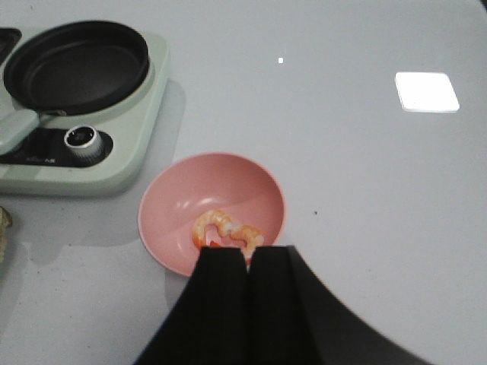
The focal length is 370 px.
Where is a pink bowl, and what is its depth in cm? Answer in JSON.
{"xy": [225, 182], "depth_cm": 39.4}
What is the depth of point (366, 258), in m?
0.371
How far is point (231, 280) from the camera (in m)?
0.091
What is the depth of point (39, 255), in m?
0.382
